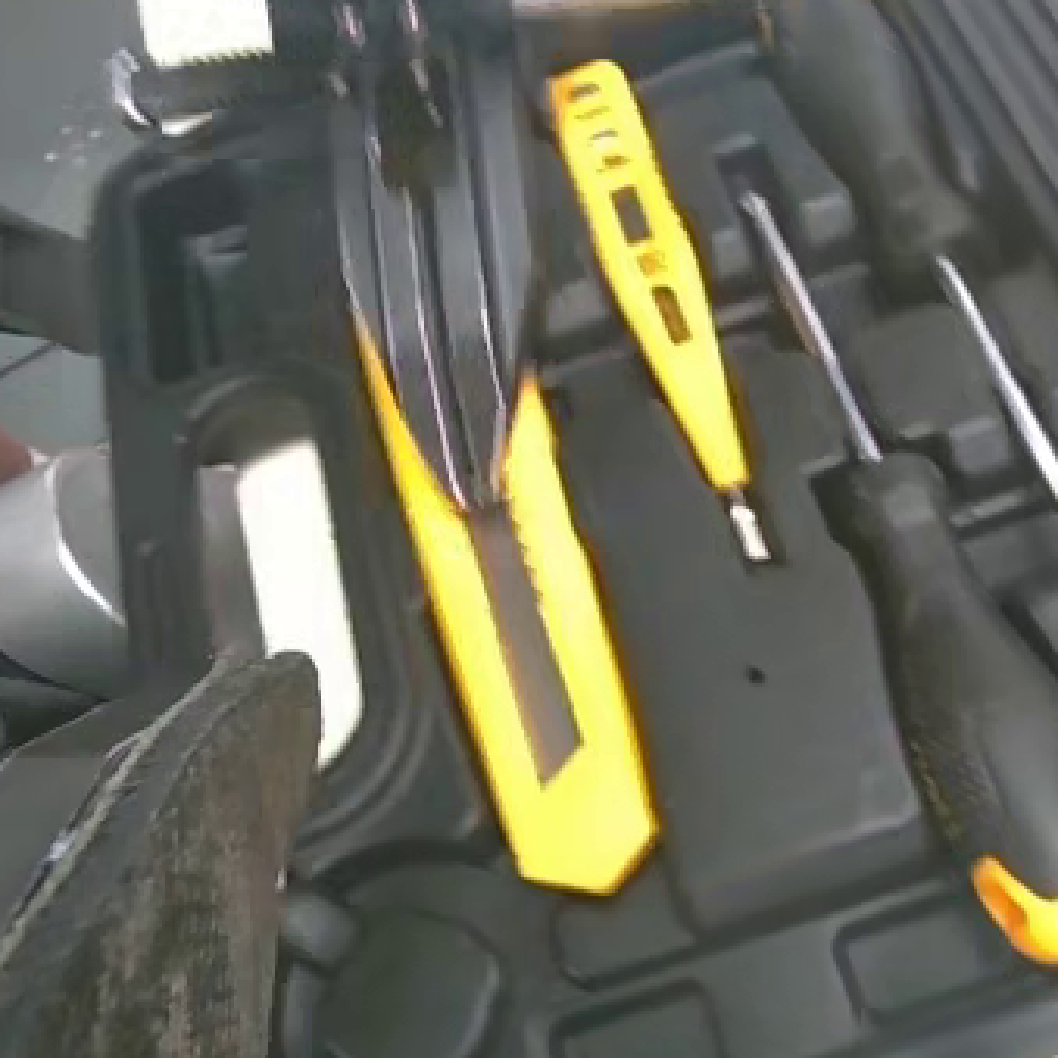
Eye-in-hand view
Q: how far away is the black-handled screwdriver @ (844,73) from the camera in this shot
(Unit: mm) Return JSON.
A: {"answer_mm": 245}
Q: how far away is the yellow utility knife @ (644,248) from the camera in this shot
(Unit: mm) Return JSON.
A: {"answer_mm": 239}
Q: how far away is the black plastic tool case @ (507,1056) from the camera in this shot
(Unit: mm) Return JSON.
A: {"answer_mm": 188}
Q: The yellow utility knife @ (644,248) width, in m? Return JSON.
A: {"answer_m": 0.016}
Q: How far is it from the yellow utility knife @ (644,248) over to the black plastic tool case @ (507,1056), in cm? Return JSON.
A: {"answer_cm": 14.7}
